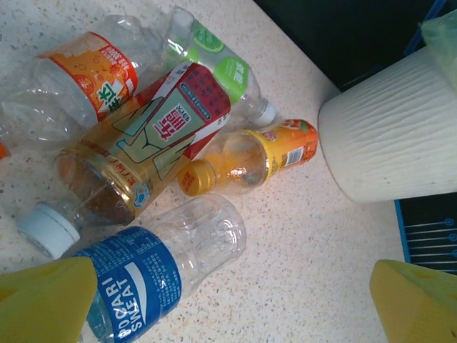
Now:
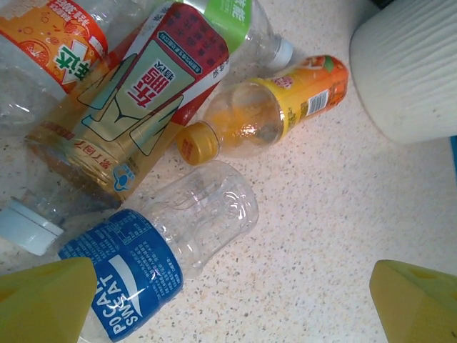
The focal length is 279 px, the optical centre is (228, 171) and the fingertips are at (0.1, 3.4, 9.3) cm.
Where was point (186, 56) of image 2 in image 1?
[199, 104]
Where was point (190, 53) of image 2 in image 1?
[203, 102]
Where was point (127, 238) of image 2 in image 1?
[140, 249]
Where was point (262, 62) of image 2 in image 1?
[250, 118]
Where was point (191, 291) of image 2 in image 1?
[175, 317]
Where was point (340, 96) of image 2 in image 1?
[311, 153]
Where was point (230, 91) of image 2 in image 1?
[225, 138]
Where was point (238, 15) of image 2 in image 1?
[238, 79]
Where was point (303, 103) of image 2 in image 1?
[283, 155]
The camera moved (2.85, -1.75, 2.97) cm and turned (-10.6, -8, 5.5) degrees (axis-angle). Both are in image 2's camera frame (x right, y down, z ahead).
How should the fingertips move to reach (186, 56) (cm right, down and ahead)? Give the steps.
Match in image 1: (199, 104)
Lens distortion: small
With the camera's turn undone = (199, 104) rotated by (10.6, 8, -5.5) degrees = (228, 48)
Shift in x = 228 - 186 = 42 px
Pixels from centre = 228 - 228 = 0 px
Depth = (focal length * move right - pixels from centre * move ahead) / shift = (279 * 2.85 - 0 * 2.97) / 42 = (795.15 - 0) / 42 = 795.15 / 42 = 18.9 cm
Right of the camera = (x - centre x) * depth / focal length = (186 - 228) * 18.9 / 279 = -2.8 cm
Down from the camera = (y - centre y) * depth / focal length = (56 - 171) * 18.9 / 279 = -7.8 cm
Offset = (right, down, depth) - fingertips = (-2.8, -7.8, 18.9) - (0.1, 3.4, 9.3) = (-2.9, -11.2, 9.6) cm
Would closing now pinch that exact spot? no
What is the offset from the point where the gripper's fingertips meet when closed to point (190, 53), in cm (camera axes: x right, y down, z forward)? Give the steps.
Match in image 1: (203, 102)
Lens distortion: small
With the camera's turn undone = (203, 102) rotated by (10.6, 8, -5.5) degrees = (232, 45)
Shift in x = 232 - 190 = 42 px
Pixels from centre = 232 - 228 = 4 px
Depth = (focal length * move right - pixels from centre * move ahead) / shift = (279 * 2.85 - 4 * 2.97) / 42 = (795.15 - 11.88) / 42 = 783.27 / 42 = 18.6 cm
Right of the camera = (x - centre x) * depth / focal length = (190 - 228) * 18.6 / 279 = -2.5 cm
Down from the camera = (y - centre y) * depth / focal length = (53 - 171) * 18.6 / 279 = -7.9 cm
Offset = (right, down, depth) - fingertips = (-2.5, -7.9, 18.6) - (0.1, 3.4, 9.3) = (-2.6, -11.3, 9.3) cm
Would closing now pinch that exact spot? no
